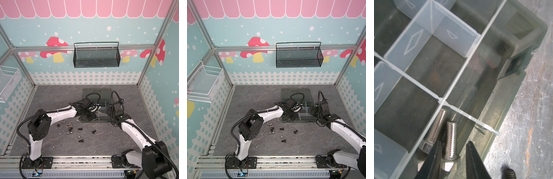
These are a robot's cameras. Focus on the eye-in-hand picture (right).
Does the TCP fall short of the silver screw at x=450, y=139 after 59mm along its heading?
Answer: No
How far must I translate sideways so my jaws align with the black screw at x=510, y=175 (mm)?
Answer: Should be 79mm right.
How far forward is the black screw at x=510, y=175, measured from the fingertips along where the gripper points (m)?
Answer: The black screw at x=510, y=175: 0.014m.
